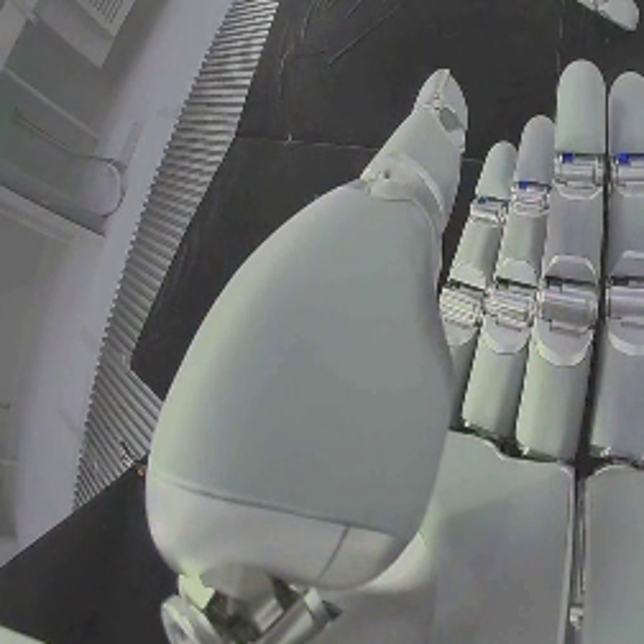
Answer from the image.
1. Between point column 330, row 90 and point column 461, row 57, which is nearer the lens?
Looking at point column 461, row 57 and point column 330, row 90, what sits nearer the lens is point column 461, row 57.
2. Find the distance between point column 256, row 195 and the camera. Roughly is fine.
Point column 256, row 195 appears at a camera distance of 1.05m.
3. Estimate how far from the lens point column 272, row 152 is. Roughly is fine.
The scene depth at point column 272, row 152 is 1.05m.
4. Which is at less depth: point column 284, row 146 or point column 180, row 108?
Point column 284, row 146 and point column 180, row 108 differ in depth, and the closer of them is point column 284, row 146.
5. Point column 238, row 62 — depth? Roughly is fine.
Point column 238, row 62 appears at a camera distance of 1.32m.
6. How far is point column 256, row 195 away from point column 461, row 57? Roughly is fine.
The actual distance between point column 256, row 195 and point column 461, row 57 is close to 0.68m.
